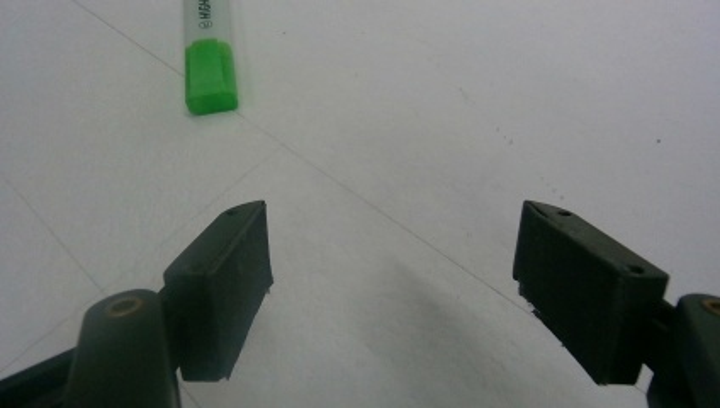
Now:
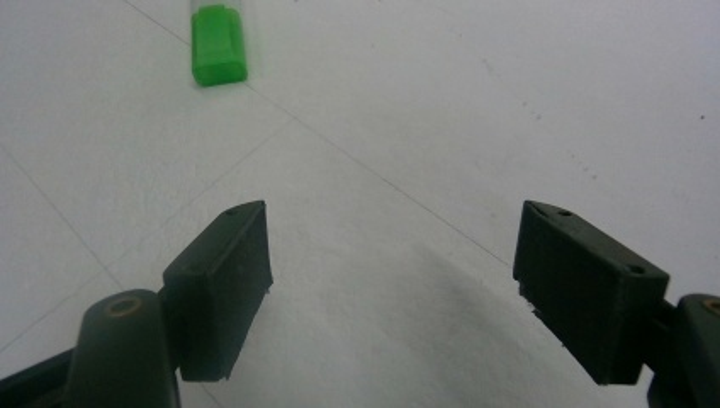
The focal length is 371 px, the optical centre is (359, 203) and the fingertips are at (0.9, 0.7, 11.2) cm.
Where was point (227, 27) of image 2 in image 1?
[219, 59]
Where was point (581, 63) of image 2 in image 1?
[549, 91]
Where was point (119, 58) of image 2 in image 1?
[116, 88]
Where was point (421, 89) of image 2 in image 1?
[402, 116]
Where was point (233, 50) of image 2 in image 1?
[224, 81]
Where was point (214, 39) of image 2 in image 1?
[207, 71]
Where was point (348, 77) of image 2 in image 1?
[334, 105]
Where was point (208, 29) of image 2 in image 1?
[200, 61]
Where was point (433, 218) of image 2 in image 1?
[413, 238]
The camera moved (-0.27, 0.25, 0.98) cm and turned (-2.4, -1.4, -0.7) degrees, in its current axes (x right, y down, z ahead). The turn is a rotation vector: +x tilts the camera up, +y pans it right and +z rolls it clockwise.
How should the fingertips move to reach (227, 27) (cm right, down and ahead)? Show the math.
Match in image 1: (219, 59)
Lens distortion: small
With the camera's turn undone = (219, 59) rotated by (2.4, 1.4, 0.7) degrees = (229, 41)
Parallax in y = 41 − 27 = 14 px
Pixels from centre = 41 − 203 = -162 px
Depth = (focal length × move down − pixels from centre × move ahead) ÷ parallax = (371 × 0.25 − (-162) × 0.98) ÷ 14 = (92.75 − (-158.76)) ÷ 14 = 251.51 ÷ 14 = 18.0 cm
Right of the camera = (x − centre x) × depth ÷ focal length = (227 − 359) × 18.0 ÷ 371 = -6.4 cm
Down from the camera = (y − centre y) × depth ÷ focal length = (27 − 203) × 18.0 ÷ 371 = -8.5 cm
From the fingertips = (right, down, depth) − fingertips = (-6.4, -8.5, 18.0) − (0.9, 0.7, 11.2) = (-7.3, -9.2, 6.8) cm
Would the fingertips close on that exact spot? no
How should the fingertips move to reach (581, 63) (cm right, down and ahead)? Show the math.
Match in image 1: (549, 91)
Lens distortion: small, but the parallax is too slight for a reliable depth
Depth by eye ≈ 18.5 cm
Right of the camera ≈ 11.2 cm
Down from the camera ≈ -7.1 cm
From the fingertips = (right, down, depth) − fingertips = (11.2, -7.1, 18.5) − (0.9, 0.7, 11.2) = (10.3, -7.8, 7.3) cm
Would the fingertips close on that exact spot? no
